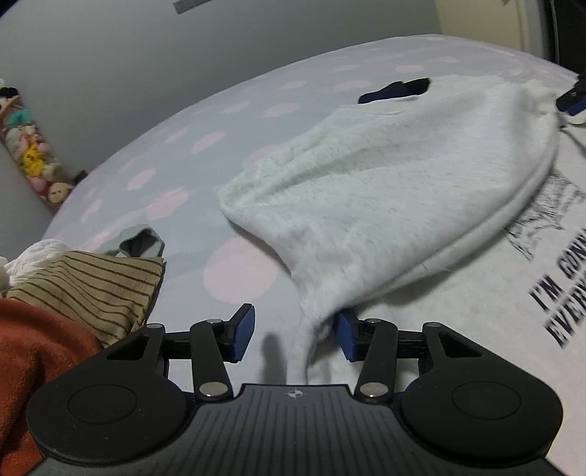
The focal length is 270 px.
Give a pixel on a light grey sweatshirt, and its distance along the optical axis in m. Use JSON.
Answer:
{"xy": [366, 190], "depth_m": 0.181}

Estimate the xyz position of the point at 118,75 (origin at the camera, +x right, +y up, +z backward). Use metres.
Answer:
(-0.946, 0.899, -1.040)

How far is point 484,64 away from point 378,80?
11.35 inches

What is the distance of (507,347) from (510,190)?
0.325 feet

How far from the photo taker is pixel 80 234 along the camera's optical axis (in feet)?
1.266

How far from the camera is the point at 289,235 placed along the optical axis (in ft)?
0.543

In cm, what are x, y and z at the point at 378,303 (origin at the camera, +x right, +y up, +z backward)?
(4.6, -3.4, -14.1)

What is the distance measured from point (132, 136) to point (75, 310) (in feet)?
4.853

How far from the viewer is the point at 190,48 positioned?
108.8 cm

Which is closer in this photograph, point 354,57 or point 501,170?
point 501,170

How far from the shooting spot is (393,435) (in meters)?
0.041

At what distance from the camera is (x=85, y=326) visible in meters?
0.176

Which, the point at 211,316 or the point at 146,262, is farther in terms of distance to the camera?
the point at 146,262

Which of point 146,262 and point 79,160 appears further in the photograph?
point 79,160

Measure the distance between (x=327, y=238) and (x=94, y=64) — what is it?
1.669 metres

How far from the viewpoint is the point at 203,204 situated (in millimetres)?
285

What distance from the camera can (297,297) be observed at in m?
0.171

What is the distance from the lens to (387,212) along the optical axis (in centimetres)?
15.5
